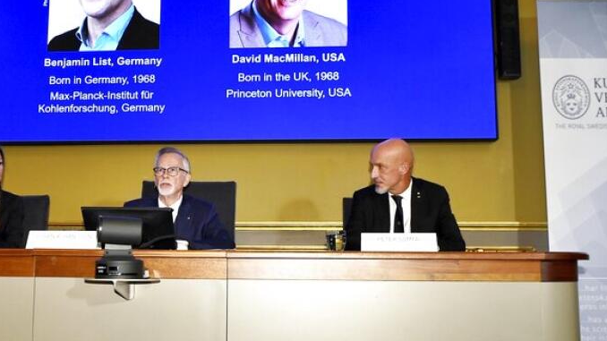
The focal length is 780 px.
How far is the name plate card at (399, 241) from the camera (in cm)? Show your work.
Edge pixels: (360, 242), (437, 242)
Actual span ≈ 28.4 cm
Apparent span = 437 - 360 = 77 px
Distance from the camera = focal length × actual span / apparent span = 780 × 28.4 / 77 = 287.7 cm
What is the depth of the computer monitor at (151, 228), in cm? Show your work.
Edge pixels: (83, 225), (174, 229)
Actual span ≈ 34.3 cm
Apparent span = √((174 - 83)² + (229 - 225)²) = 91 px
Distance from the camera = focal length × actual span / apparent span = 780 × 34.3 / 91 = 294.0 cm
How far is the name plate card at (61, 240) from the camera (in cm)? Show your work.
Edge pixels: (26, 240), (97, 239)
Actual span ≈ 27.3 cm
Apparent span = √((97 - 26)² + (240 - 239)²) = 71 px
Distance from the camera = focal length × actual span / apparent span = 780 × 27.3 / 71 = 299.9 cm
